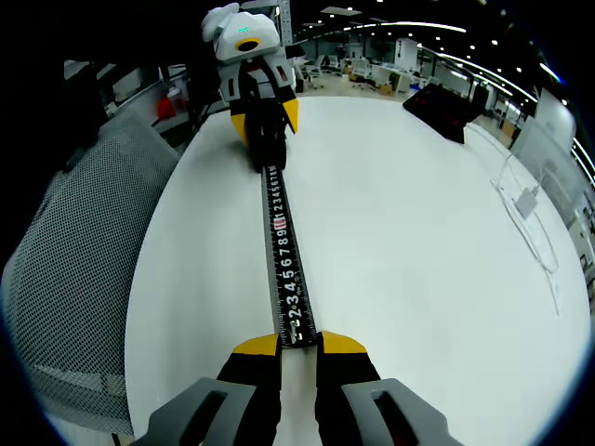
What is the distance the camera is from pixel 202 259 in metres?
0.160

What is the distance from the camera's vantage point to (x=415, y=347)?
0.108m

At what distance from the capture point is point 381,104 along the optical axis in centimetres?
39.7

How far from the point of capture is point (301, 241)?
16.6 centimetres

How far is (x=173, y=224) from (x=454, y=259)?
29.3 centimetres

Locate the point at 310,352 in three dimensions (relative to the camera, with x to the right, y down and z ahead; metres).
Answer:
(0.007, 0.077, 0.113)

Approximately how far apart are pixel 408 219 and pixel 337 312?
0.380ft

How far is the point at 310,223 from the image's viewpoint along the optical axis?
0.176 meters

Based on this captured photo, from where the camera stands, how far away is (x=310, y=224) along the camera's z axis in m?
0.176

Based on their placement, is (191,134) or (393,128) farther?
(191,134)

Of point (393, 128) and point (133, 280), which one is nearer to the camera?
point (133, 280)

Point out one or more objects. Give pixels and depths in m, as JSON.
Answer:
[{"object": "case", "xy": [267, 139], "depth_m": 0.220}, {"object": "blade", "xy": [284, 269], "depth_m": 0.146}]

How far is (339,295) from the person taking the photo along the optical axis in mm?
137

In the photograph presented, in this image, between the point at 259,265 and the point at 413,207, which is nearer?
the point at 259,265

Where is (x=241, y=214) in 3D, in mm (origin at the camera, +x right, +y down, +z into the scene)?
(-58, -22, 188)

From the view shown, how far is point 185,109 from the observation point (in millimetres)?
879

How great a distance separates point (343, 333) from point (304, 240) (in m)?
0.082

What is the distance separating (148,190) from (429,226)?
38.9 centimetres
